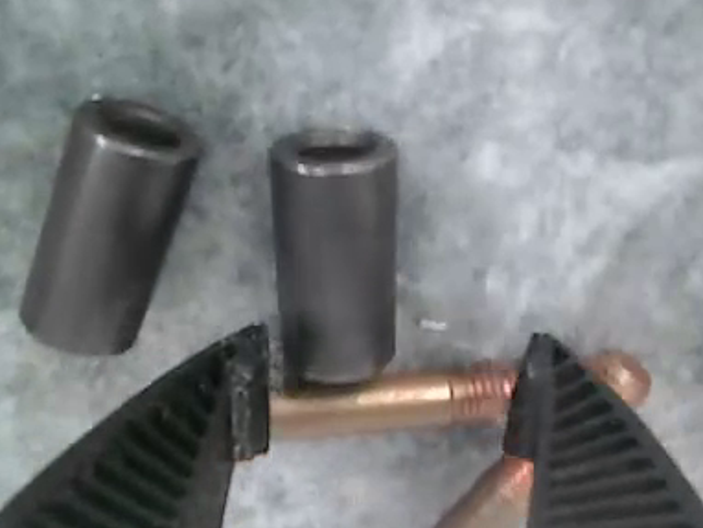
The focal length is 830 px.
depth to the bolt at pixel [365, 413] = 0.136m.
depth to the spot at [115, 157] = 0.107m.
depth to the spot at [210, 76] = 0.119m.
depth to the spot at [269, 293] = 0.133m.
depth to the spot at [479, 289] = 0.133m.
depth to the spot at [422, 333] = 0.137m.
